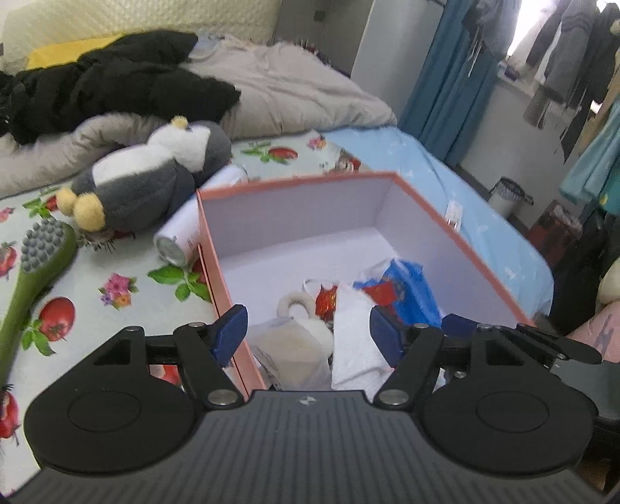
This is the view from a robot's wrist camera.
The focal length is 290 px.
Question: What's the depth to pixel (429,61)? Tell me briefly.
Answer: Roughly 189.7 cm from the viewpoint.

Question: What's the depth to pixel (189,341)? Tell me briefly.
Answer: Roughly 8.6 cm from the viewpoint.

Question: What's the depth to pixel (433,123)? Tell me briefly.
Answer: Roughly 209.5 cm from the viewpoint.

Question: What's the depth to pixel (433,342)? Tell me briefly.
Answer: Roughly 8.9 cm from the viewpoint.

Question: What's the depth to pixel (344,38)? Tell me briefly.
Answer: Roughly 165.5 cm from the viewpoint.

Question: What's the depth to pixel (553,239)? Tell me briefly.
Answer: Roughly 119.6 cm from the viewpoint.

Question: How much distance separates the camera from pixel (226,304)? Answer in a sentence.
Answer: I'd estimate 24.4 cm.

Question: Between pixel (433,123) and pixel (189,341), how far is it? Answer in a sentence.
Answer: I'd say 249.0 cm.

